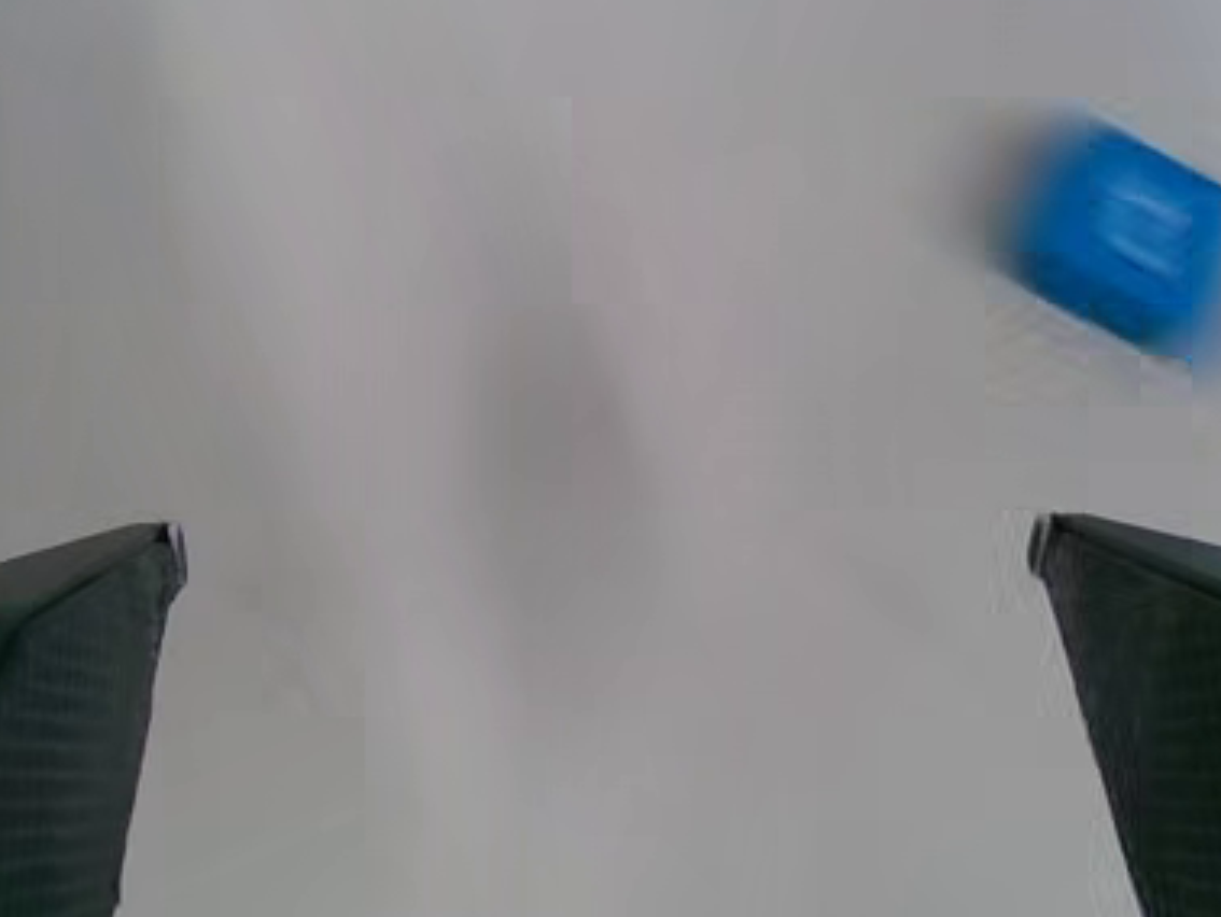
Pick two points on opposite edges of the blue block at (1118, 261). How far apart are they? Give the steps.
Actual span ≈ 2.8 cm
Endpoints: (1089, 321), (1171, 157)
Apparent span = √((1171 − 1089)² + (321 − 157)²) = 183 px
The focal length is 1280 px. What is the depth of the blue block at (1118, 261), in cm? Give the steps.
Distance = focal length × actual span ÷ apparent span = 1280 × 2.8 ÷ 183 = 19.6 cm
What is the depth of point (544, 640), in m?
0.173
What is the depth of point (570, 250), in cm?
19.5
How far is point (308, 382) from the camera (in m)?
0.183
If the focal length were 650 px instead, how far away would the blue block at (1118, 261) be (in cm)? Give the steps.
Distance = focal length × actual span ÷ apparent span = 650 × 2.8 ÷ 183 = 9.9 cm
